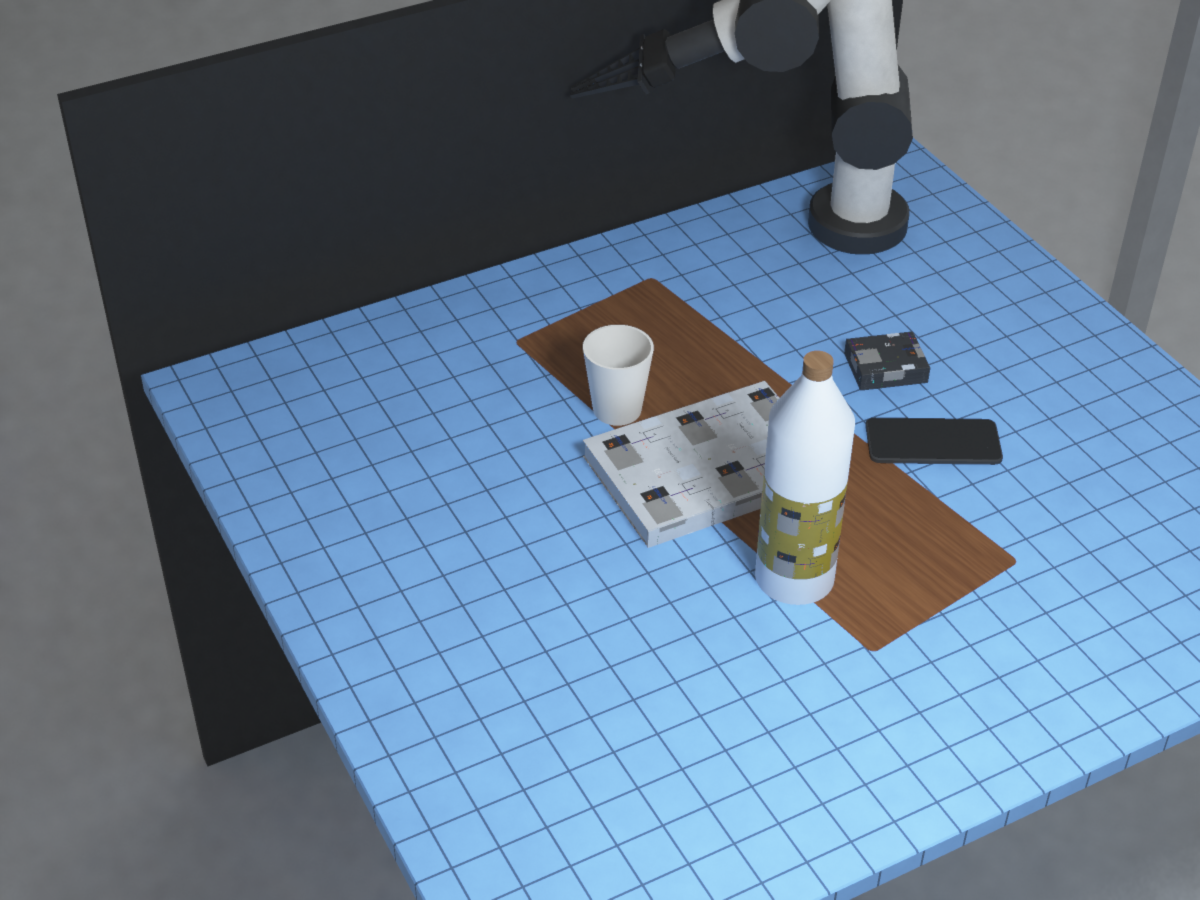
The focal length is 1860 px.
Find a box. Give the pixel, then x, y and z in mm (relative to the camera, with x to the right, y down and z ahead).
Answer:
(887,360), at (356, -111, 2303)

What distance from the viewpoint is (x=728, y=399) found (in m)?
2.245

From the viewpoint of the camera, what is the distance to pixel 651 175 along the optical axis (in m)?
2.628

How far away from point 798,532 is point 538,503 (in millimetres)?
339

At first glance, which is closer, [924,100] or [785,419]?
[785,419]

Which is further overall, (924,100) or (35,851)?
(924,100)

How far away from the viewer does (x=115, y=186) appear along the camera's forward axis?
2.224 m

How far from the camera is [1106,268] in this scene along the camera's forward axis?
3927 millimetres

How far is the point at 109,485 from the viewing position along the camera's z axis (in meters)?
3.421

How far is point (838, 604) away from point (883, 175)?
0.688 metres

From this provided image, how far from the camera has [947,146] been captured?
13.993 feet

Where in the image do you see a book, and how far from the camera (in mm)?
(687,464), 2160 mm

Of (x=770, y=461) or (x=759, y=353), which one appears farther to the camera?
(x=759, y=353)

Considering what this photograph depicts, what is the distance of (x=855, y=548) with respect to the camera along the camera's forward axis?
2.099 m

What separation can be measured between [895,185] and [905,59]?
79.92 inches

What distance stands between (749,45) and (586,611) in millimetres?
757

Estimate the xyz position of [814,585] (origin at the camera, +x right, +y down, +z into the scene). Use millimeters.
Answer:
(233, 147, 2018)

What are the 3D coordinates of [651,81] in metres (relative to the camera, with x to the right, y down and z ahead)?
(0.066, -0.471, 2.379)

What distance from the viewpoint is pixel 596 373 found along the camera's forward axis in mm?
2193
